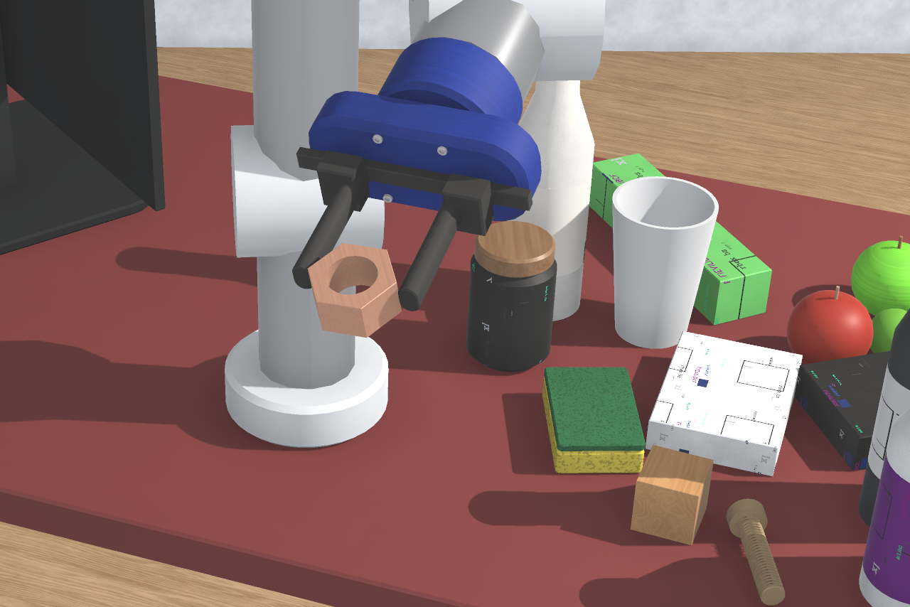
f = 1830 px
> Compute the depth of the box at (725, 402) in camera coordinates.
126 cm.
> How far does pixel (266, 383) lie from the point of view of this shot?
124 cm.
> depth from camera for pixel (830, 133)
347 cm.
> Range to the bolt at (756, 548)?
114 cm.
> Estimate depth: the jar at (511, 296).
128 cm.
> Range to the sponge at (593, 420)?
124 cm.
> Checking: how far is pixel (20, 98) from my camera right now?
166 cm.
